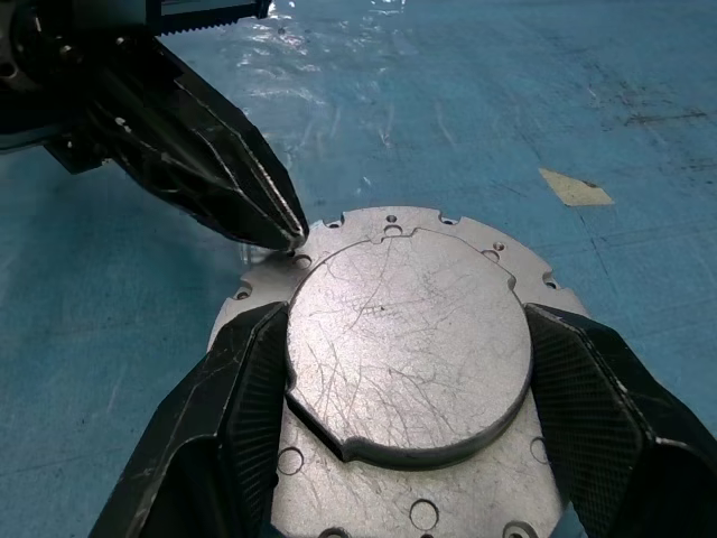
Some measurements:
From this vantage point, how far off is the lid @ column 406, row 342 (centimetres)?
around 9.3 cm
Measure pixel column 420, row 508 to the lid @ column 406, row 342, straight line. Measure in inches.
around 1.2 in
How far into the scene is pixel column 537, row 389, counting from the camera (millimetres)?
around 91 mm
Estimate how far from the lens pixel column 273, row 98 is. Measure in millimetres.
around 242 mm
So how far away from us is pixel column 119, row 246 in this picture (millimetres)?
around 170 mm
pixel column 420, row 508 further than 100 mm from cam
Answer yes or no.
no
